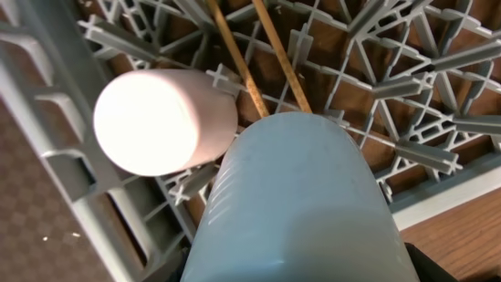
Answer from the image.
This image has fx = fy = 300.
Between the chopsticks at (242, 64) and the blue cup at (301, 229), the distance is 19.6 cm.
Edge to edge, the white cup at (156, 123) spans 5.6 cm.
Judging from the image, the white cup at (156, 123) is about 9.5 cm long.
